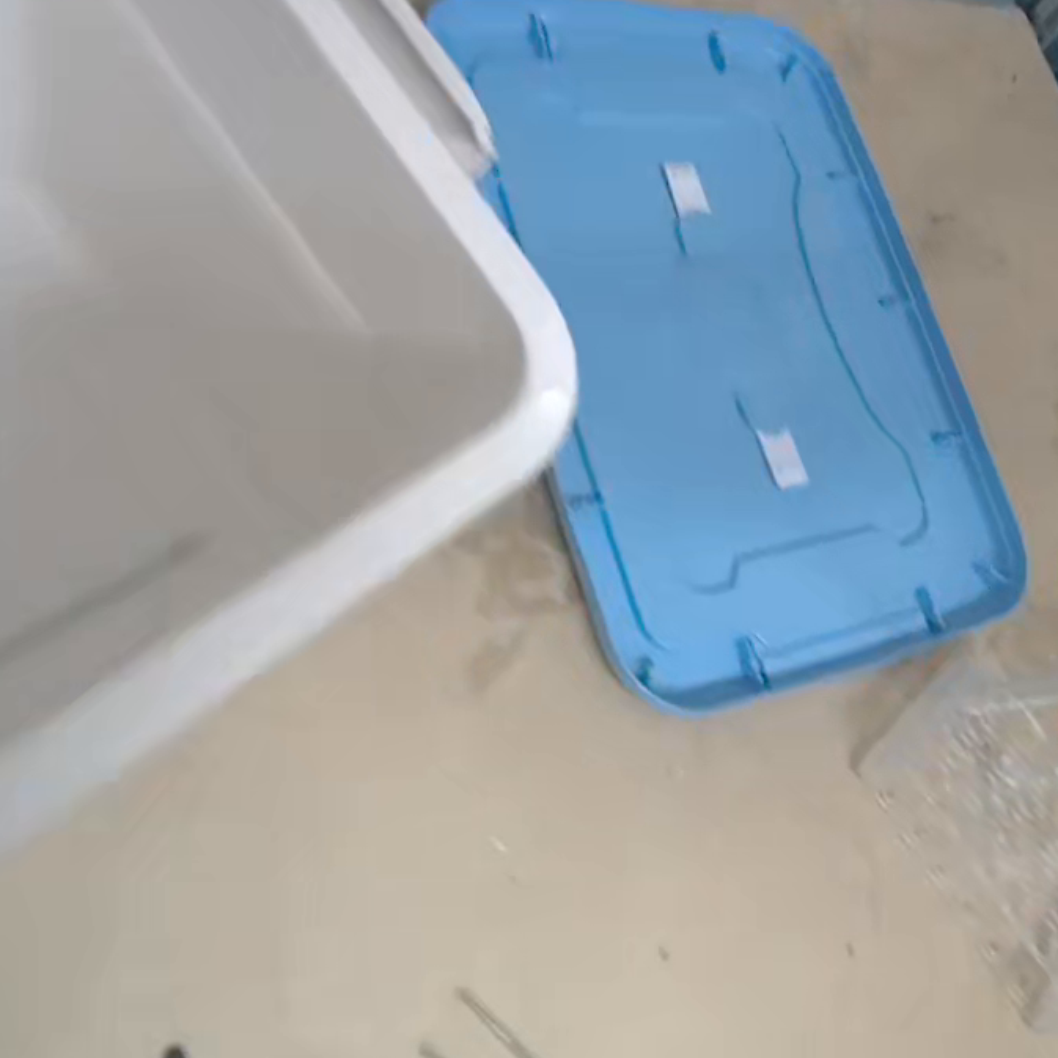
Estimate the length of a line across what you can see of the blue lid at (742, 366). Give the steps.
Physical span ≈ 33.5 cm
Edge pixels: (632, 4), (836, 673)
Span in pixels = √((836 - 632)² + (673 - 4)²) = 699 px
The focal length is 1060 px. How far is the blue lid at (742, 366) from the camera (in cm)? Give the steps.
Distance from the camera = focal length · physical span / span in pixels = 1060 · 33.5 / 699 = 50.8 cm
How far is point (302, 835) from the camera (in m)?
0.352
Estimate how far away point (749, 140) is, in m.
0.565
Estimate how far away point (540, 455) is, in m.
0.240
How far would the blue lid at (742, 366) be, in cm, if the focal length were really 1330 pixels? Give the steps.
Distance from the camera = focal length · physical span / span in pixels = 1330 · 33.5 / 699 = 63.7 cm
